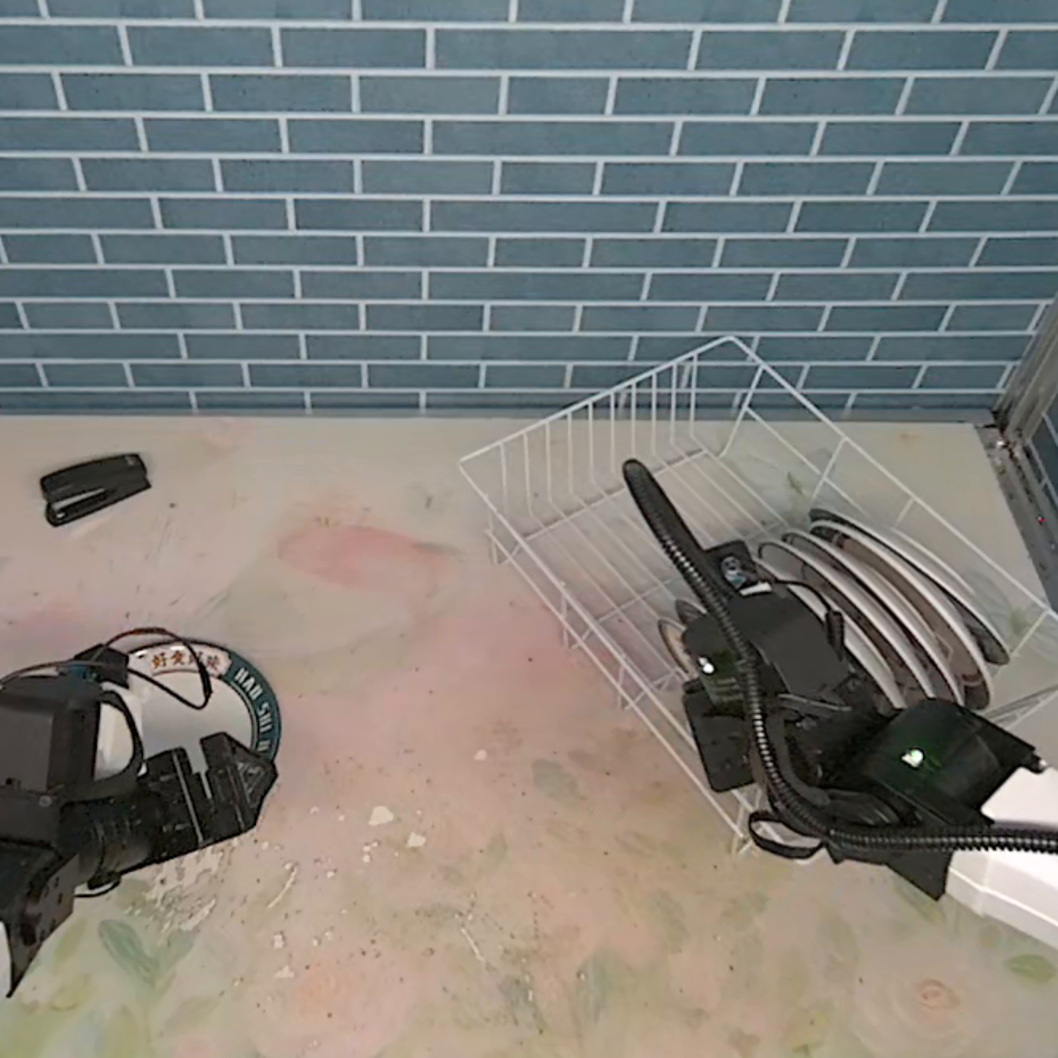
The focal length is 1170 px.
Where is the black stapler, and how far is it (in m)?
(69, 492), 1.130 m
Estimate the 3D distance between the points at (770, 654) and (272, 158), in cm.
67.0
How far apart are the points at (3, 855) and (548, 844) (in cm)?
46.6
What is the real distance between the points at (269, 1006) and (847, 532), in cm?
57.3
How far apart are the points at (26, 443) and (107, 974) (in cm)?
57.7
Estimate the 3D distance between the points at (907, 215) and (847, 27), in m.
0.212
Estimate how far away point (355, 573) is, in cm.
112.0
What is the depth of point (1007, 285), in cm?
114.6
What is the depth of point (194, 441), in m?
1.224
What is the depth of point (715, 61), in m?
0.965
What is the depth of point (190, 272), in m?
1.135
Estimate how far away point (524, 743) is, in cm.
99.2
